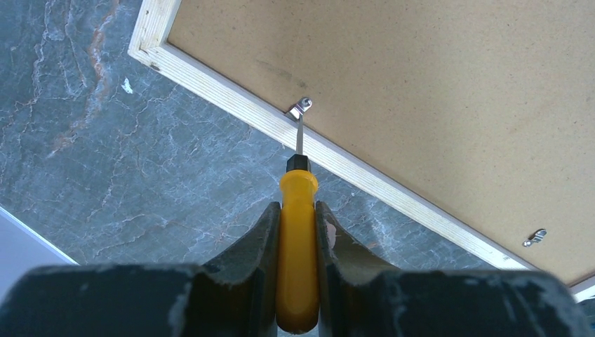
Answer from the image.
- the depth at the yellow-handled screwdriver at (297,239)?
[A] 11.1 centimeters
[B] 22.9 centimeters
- A
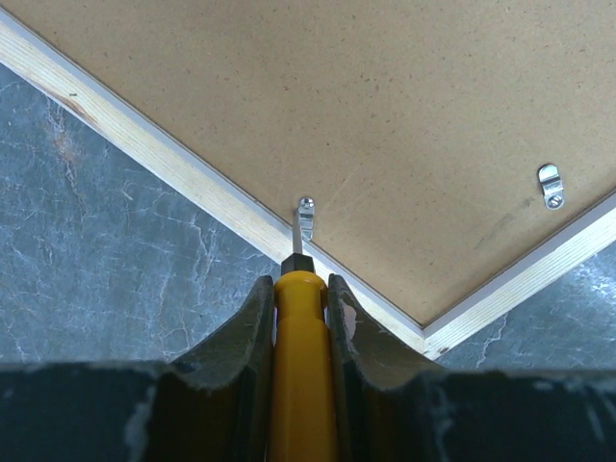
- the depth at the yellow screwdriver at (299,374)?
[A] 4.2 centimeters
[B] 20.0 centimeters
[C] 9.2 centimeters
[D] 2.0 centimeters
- C
